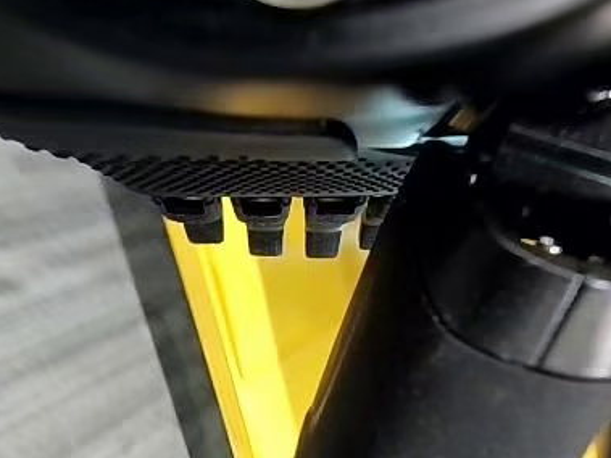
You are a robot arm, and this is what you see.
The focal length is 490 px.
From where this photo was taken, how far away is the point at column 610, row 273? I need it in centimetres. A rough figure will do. 6 cm
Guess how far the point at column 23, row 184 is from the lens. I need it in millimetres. 642 mm
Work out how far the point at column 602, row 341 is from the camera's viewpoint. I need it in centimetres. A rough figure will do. 6 cm
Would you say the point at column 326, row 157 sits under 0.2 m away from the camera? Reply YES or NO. YES
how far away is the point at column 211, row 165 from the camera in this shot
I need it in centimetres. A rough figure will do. 8 cm
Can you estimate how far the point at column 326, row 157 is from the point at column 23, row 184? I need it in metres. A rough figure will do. 0.68 m
